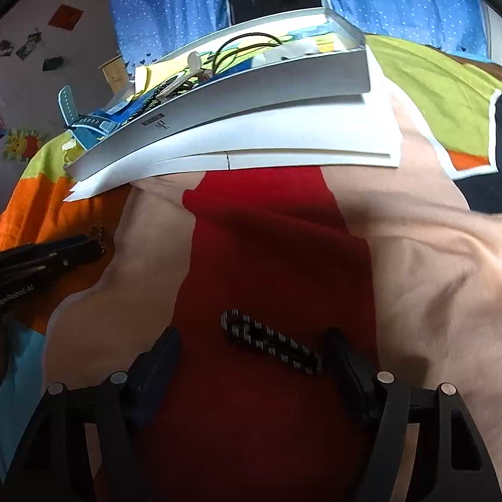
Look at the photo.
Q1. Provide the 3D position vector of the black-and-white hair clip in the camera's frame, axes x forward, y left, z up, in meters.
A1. (0.112, -0.010, -0.036)

